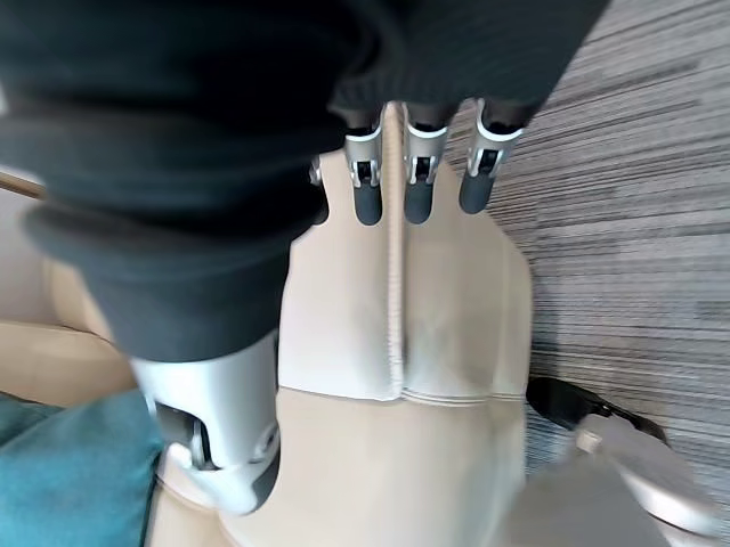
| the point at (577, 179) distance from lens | 23.2 inches |
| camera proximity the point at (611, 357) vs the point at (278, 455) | the point at (278, 455) |
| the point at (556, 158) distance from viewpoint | 24.2 inches |
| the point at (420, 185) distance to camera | 6.7 inches |
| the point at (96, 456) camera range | 19.6 inches |
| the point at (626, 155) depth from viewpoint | 21.9 inches |
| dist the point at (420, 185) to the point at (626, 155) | 22.6 inches |
